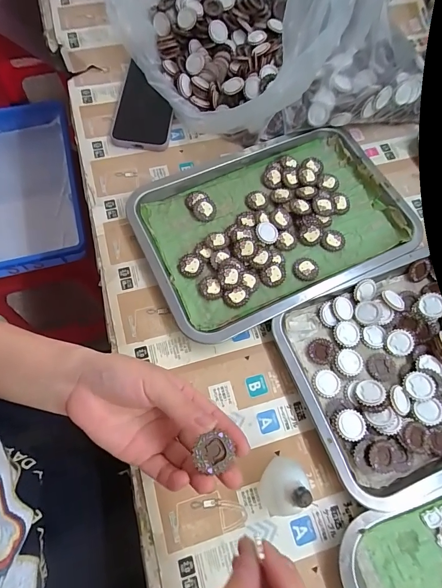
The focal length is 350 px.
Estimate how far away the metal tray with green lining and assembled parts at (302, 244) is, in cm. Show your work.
Edges: (157, 284), (389, 181)
Real size ≈ 30.3 cm
Size in the image = √((389 − 157)² + (284 − 181)²) = 254 px
Distance from the camera = focal length × real size / size in the image = 350 × 30.3 / 254 = 41.8 cm
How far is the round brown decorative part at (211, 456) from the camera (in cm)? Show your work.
Edges: (213, 429), (213, 476)
Real size ≈ 3.0 cm
Size in the image = 476 − 429 = 47 px
Distance from the camera = focal length × real size / size in the image = 350 × 3.0 / 47 = 22.3 cm
